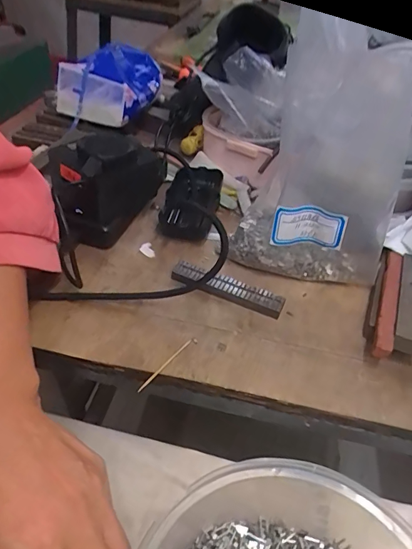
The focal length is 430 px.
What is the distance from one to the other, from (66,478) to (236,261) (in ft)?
0.773

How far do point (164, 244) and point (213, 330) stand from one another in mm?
117

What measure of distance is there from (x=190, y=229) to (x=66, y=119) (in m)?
0.238

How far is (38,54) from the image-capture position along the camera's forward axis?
0.706m

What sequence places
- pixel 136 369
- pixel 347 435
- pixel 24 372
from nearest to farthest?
pixel 24 372
pixel 136 369
pixel 347 435

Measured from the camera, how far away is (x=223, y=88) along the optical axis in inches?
17.62

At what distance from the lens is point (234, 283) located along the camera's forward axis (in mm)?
364

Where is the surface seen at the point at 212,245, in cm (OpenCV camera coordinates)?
(0.6, -2.8, 41.5)

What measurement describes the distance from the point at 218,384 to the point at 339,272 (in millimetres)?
162

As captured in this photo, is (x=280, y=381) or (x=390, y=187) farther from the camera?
(x=390, y=187)

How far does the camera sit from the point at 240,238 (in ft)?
1.294

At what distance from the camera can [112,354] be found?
0.309 m

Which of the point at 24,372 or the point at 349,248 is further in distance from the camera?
the point at 349,248

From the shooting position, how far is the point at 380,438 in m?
0.334

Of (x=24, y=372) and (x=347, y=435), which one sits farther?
(x=347, y=435)

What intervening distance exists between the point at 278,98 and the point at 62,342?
32.1 cm

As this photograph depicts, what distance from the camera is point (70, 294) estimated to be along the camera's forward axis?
1.118 ft

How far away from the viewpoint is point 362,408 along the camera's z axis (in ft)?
0.966

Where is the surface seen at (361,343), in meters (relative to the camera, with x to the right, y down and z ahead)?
(0.123, 0.055, 0.336)

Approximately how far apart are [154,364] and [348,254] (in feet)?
0.704

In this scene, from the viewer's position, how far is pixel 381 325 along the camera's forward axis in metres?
0.323

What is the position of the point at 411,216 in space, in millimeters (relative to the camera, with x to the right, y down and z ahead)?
(180, -51, 373)

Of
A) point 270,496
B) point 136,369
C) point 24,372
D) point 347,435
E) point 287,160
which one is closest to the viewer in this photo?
point 24,372
